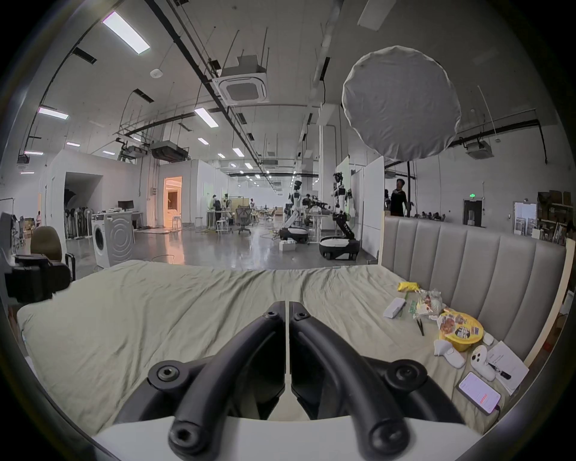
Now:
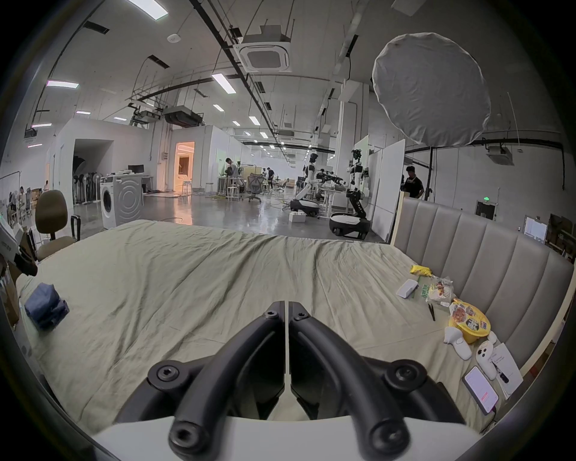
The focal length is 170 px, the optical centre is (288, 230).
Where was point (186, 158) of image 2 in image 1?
[175, 193]
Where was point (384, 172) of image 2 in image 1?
[368, 190]
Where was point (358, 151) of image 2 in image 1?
[340, 174]
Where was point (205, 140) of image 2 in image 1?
[192, 174]
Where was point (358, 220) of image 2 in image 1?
[347, 241]
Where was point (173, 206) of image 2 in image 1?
[165, 242]
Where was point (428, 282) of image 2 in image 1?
[416, 297]
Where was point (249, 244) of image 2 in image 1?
[238, 281]
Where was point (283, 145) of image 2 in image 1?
[268, 174]
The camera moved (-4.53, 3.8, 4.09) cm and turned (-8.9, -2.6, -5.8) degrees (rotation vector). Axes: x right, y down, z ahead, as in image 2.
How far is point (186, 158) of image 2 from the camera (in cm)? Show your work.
In image 1: (175, 193)
Lens distortion: too large to triangulate
Estimated depth: about 629.2 cm
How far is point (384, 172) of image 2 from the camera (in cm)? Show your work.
In image 1: (368, 190)
Lens distortion: too large to triangulate
Estimated depth: about 283.7 cm
